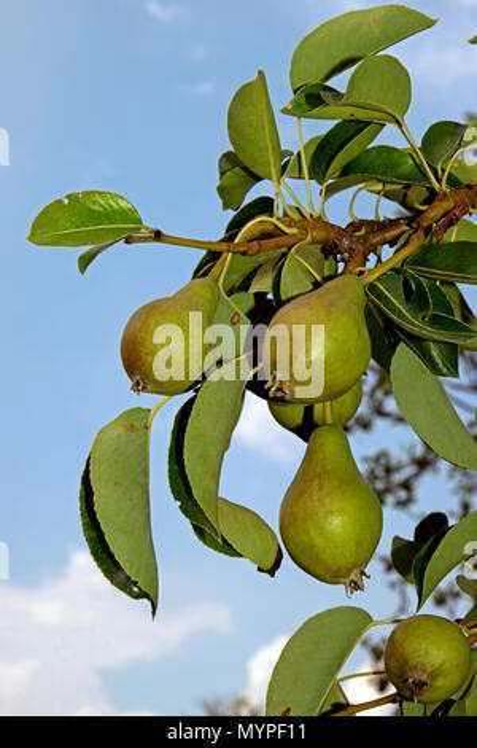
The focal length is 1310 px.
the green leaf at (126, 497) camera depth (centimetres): 68
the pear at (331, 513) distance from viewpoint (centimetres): 67
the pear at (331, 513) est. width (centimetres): 5
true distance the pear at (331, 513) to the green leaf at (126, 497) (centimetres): 11
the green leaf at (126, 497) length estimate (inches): 4
